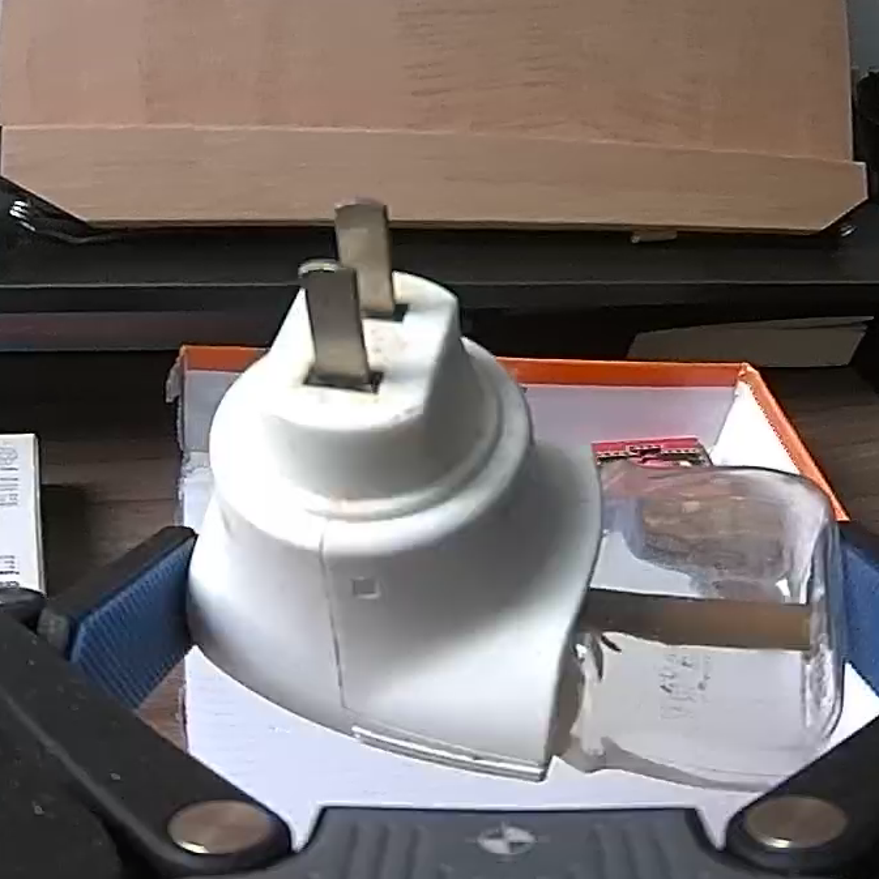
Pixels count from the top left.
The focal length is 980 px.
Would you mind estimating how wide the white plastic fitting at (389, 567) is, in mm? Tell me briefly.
The physical width of the white plastic fitting at (389, 567) comes out to 47 mm.
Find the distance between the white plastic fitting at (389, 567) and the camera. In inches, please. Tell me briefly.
In camera coordinates, the white plastic fitting at (389, 567) has a depth of 4.1 in.
